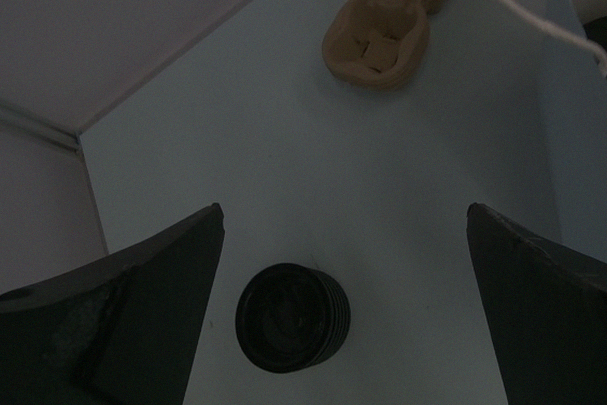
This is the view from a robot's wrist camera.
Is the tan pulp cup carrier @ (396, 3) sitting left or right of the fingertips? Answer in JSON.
{"value": "right"}

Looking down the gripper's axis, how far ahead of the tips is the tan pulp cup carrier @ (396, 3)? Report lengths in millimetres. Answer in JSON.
{"value_mm": 331}

